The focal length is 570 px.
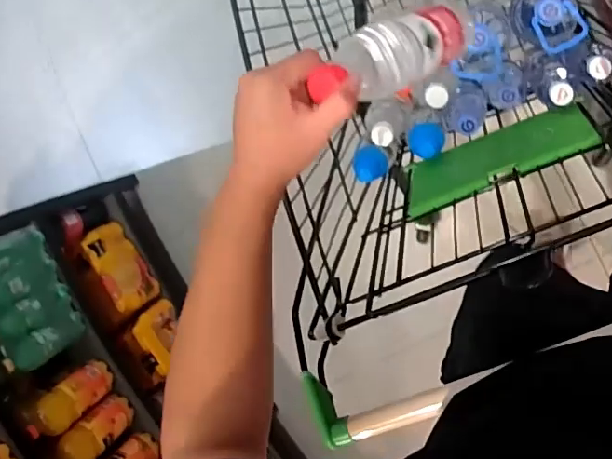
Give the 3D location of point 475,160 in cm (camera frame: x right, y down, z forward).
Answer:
(22.5, -9.4, 74.2)

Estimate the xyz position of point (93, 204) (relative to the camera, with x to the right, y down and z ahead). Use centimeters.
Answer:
(-63.1, -7.7, 158.8)

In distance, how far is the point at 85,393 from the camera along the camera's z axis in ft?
3.893

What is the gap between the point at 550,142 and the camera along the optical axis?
67.9 centimetres

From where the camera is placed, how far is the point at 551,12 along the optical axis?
0.651 meters

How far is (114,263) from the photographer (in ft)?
4.940

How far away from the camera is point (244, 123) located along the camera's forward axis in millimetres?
427

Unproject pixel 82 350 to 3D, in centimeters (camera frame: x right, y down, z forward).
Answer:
(-57.8, 27.6, 133.4)

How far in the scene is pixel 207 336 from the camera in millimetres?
408

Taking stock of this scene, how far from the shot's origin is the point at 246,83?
16.67 inches

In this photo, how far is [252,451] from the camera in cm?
41.2

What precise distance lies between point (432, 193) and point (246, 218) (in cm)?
38.2

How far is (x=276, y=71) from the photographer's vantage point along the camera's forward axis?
16.35 inches

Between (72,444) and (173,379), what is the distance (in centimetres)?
88.4

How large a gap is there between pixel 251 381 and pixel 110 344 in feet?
3.855
